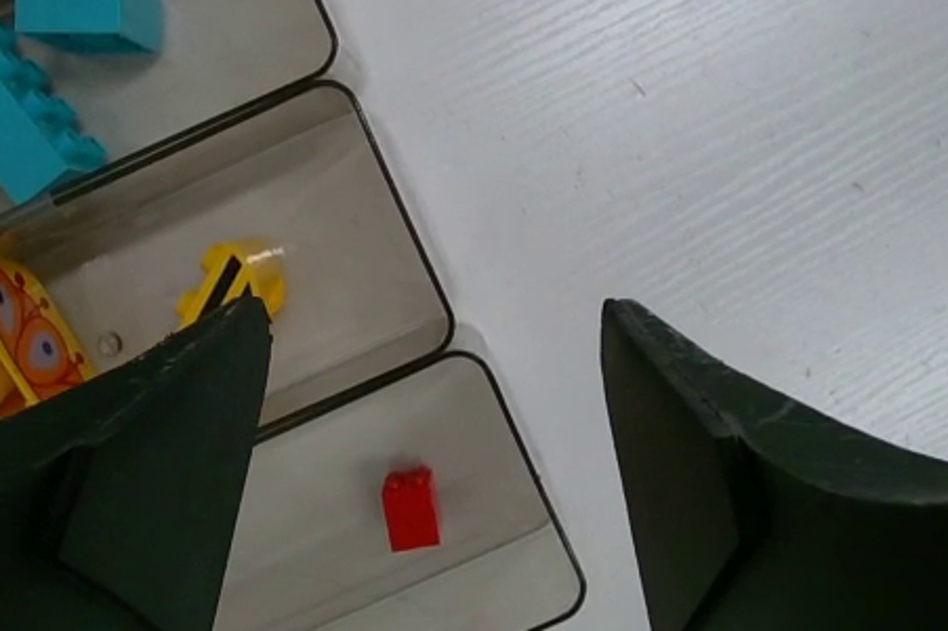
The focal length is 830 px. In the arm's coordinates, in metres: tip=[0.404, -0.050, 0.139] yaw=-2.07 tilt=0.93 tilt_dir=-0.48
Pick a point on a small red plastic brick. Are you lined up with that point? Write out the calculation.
Small red plastic brick: at (408, 489)
Going straight down, the gripper lands at: (452, 288)
Offset right in the image ≈ -0.013 m
Offset up in the image ≈ -0.063 m
Image right, in the arm's axes = (cos(yaw), sin(yaw)) = (cos(-2.07), sin(-2.07)) = (-0.479, -0.878)
Image up, in the arm's axes = (-sin(yaw), cos(yaw)) = (0.878, -0.479)
Move = offset right · image right + offset up · image up = -0.013 · (-0.479, -0.878) + (-0.063) · (0.878, -0.479) = (-0.049, 0.042) m
Goal = tip + move = (0.404, -0.050) + (-0.049, 0.042) = (0.355, -0.008) m
Distance to move = √((-0.049)² + 0.042²) = 0.065 m
Lined up (within 0.02 m)? 0.065 ≥ 0.02, so no
